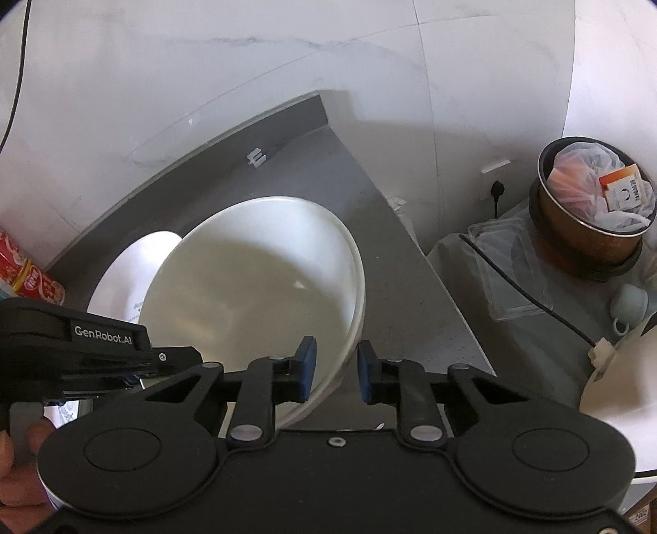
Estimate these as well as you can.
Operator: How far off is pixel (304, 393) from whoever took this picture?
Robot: Maybe 9.5 cm.
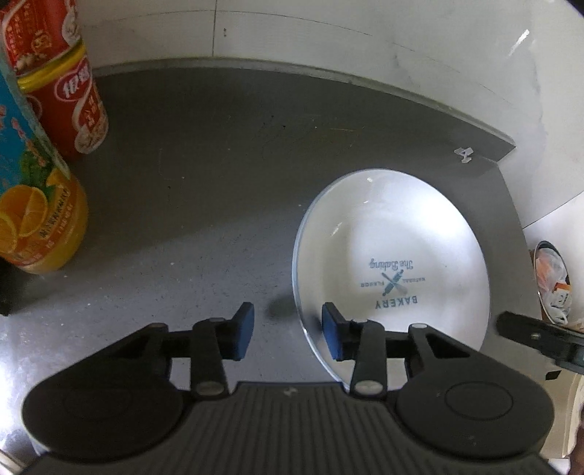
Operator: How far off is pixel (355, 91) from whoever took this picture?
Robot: Maybe 21.5 cm.
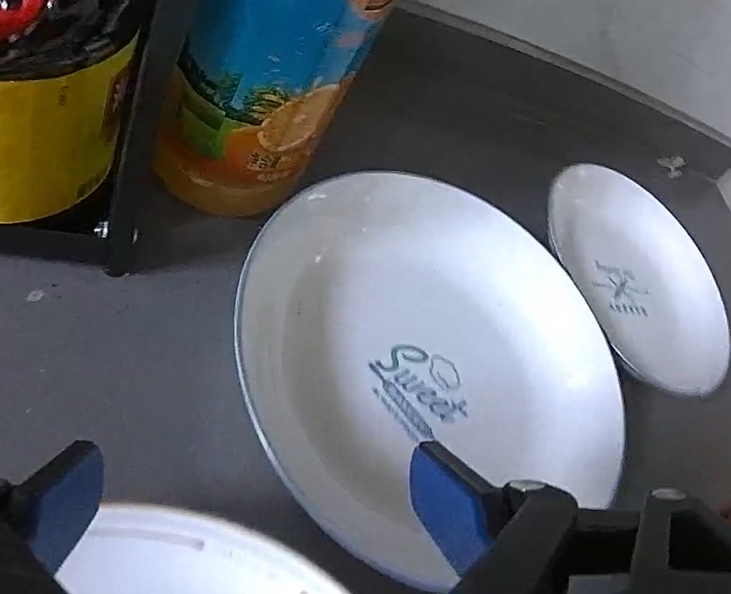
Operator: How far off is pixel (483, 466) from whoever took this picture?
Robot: Maybe 29.5 cm.
